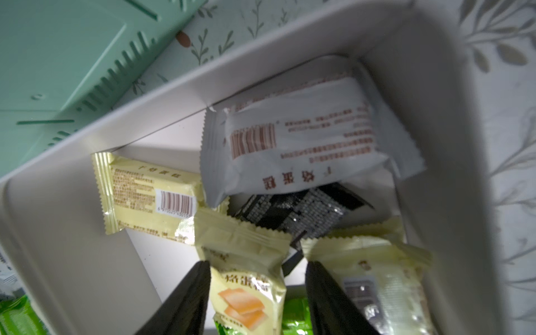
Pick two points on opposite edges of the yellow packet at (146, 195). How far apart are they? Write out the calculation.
Real span ≈ 4.0 cm
Opposite edges: (142, 231), (150, 164)
Apparent span = √((150 - 142)² + (231 - 164)²) = 67 px
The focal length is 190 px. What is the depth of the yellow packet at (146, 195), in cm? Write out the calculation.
Distance = focal length × real span / apparent span = 190 × 4.0 / 67 = 11.3 cm
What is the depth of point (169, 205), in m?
0.112
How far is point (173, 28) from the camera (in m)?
0.104
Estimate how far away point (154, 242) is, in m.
0.143
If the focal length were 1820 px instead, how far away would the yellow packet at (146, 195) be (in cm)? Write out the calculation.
Distance = focal length × real span / apparent span = 1820 × 4.0 / 67 = 108.7 cm
